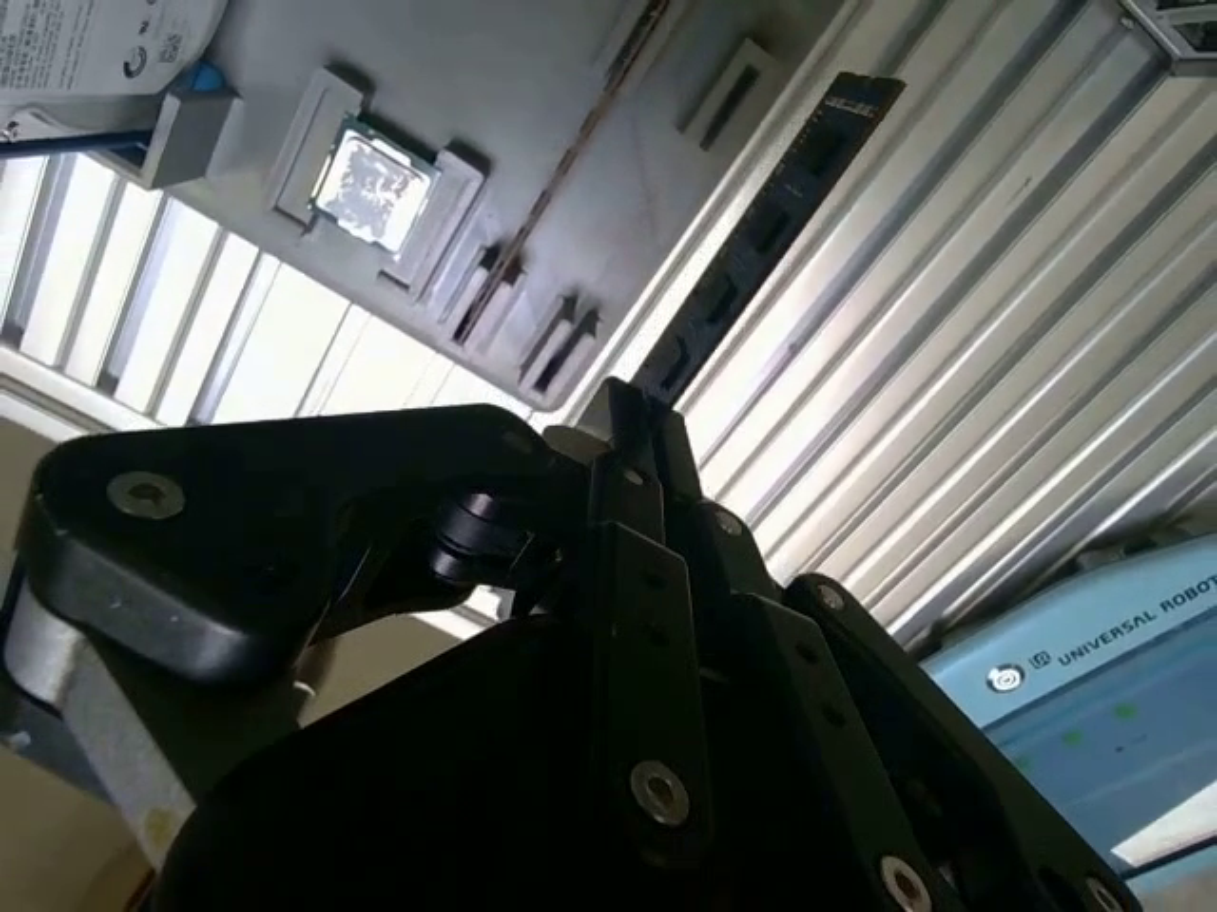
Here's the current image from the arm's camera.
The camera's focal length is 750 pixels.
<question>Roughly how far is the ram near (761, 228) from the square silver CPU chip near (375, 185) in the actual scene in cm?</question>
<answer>17.2 cm</answer>
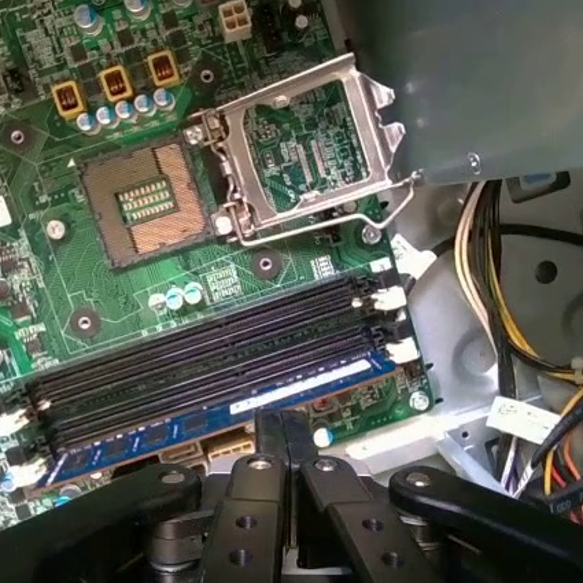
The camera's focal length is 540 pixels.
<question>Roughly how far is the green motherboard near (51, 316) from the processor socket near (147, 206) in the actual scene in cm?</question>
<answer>5.7 cm</answer>
